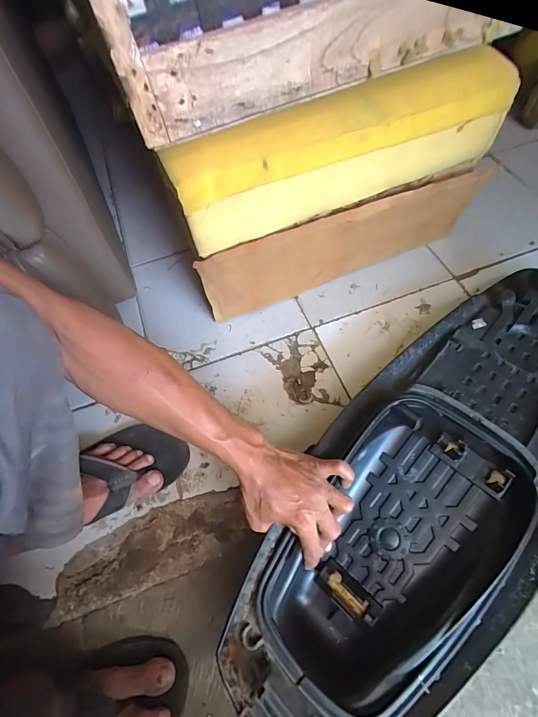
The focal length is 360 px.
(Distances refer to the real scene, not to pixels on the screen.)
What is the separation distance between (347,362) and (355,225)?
0.223 metres

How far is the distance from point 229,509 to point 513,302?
0.545 m

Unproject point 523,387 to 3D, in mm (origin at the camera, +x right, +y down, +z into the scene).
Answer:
(359, 41, 502)

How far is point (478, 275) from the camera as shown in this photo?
0.683 m

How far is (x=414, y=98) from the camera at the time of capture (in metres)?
0.469

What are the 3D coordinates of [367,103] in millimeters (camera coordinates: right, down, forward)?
(122, -314, 439)

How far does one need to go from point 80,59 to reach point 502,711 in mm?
1396

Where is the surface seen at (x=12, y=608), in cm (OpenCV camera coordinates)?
(-33.3, 32.3, 46.1)

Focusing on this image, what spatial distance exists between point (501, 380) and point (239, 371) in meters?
0.400

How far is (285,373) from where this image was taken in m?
0.605

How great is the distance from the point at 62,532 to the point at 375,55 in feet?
2.202

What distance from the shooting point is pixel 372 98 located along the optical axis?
0.441 m

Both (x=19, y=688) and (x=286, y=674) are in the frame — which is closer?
(x=286, y=674)

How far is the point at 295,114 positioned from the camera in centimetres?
41.8

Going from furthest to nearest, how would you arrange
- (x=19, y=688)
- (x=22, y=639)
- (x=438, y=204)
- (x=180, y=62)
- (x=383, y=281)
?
(x=383, y=281)
(x=438, y=204)
(x=22, y=639)
(x=19, y=688)
(x=180, y=62)

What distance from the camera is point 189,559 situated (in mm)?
486

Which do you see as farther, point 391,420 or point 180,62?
point 391,420

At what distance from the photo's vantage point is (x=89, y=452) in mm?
525

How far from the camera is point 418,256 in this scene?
28.07 inches

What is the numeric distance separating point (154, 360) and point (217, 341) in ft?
0.974

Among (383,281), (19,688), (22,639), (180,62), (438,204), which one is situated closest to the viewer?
(180,62)

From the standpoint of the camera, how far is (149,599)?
46.8 cm
